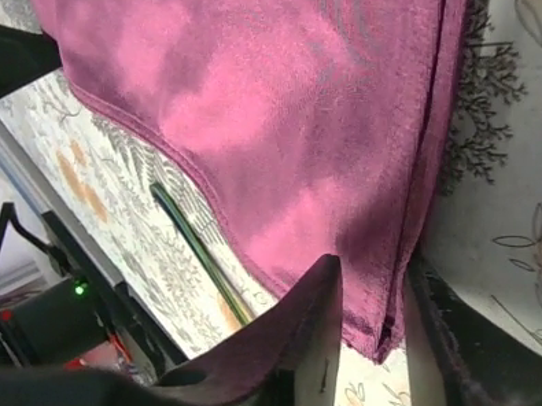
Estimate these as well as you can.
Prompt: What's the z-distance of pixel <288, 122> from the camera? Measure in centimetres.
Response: That's 16.1 centimetres.

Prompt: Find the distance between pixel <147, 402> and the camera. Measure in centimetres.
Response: The camera is 3.6 centimetres from pixel <147, 402>.

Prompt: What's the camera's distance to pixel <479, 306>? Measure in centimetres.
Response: It's about 13.4 centimetres away.

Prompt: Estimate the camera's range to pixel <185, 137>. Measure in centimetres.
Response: 21.9 centimetres or so.

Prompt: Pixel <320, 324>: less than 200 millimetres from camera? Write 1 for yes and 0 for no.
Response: 1

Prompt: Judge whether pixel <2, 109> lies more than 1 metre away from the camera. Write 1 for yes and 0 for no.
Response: 0

